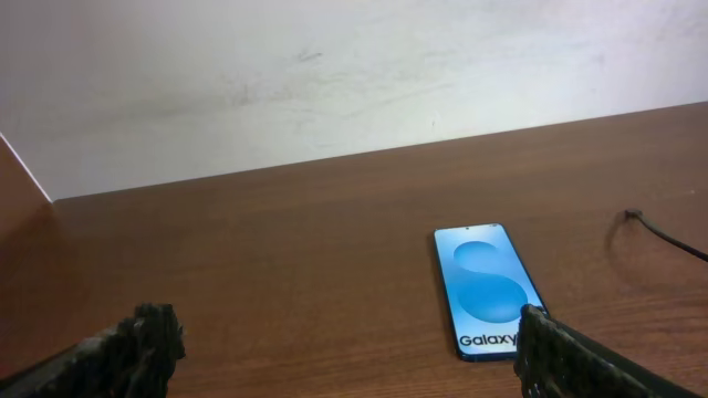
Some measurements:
If I'm looking through this camera, how far away is the phone in cm? Use a full sentence.
From where the picture was taken, the phone is about 31 cm away.
Width across the phone, please. Answer in cm. Use a full sentence.
Edge to edge, the phone spans 7 cm.
